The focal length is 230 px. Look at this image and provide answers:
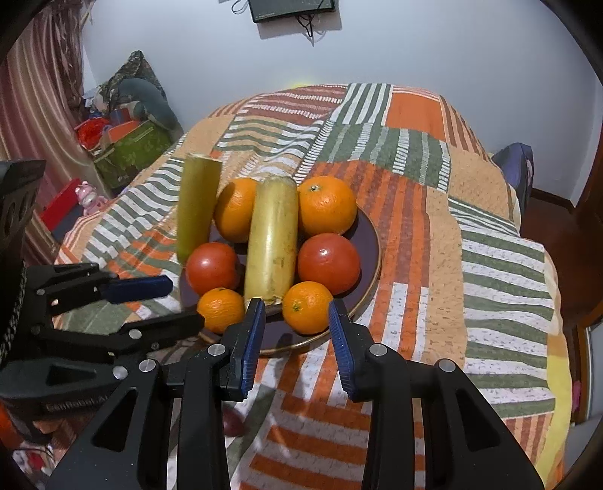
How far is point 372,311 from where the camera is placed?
0.165 m

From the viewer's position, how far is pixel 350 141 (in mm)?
329

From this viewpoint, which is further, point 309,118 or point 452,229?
point 309,118

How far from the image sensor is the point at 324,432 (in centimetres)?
11.5

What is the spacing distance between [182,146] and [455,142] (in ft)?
1.801

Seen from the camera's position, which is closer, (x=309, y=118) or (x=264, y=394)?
(x=264, y=394)

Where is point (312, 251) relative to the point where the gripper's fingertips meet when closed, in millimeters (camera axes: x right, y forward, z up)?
(12, 37, 35)

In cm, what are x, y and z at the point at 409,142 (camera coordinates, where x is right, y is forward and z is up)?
(17.3, 29.5, 16.3)

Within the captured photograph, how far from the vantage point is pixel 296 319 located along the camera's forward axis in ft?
0.464

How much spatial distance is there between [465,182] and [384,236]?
0.623ft

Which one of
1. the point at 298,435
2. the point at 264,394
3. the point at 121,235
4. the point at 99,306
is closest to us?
the point at 298,435

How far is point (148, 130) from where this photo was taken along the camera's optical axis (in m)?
1.160

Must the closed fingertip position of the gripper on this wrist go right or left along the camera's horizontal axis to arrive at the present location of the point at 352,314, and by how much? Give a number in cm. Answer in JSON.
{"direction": "right", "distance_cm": 3.9}

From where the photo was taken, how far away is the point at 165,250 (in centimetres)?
26.7

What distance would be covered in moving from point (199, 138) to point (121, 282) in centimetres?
40.6

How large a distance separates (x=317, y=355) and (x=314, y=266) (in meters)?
0.063

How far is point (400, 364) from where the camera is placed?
6.8 cm

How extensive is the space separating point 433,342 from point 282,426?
4.56 inches

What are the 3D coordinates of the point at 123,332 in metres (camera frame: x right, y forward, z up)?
(-0.086, 0.088, -0.041)

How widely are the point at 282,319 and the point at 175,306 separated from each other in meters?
0.114

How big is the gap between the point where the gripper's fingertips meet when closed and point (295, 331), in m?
0.035

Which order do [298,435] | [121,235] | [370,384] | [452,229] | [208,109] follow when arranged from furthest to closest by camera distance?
[208,109], [121,235], [452,229], [298,435], [370,384]

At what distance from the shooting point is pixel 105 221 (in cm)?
30.2

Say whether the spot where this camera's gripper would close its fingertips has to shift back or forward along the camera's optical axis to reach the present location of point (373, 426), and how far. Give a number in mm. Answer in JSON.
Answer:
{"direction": "back", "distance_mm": 81}

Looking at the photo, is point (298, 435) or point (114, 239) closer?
point (298, 435)

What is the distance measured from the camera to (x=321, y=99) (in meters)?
0.428

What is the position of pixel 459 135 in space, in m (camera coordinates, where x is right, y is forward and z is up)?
(0.313, 0.322, 0.219)
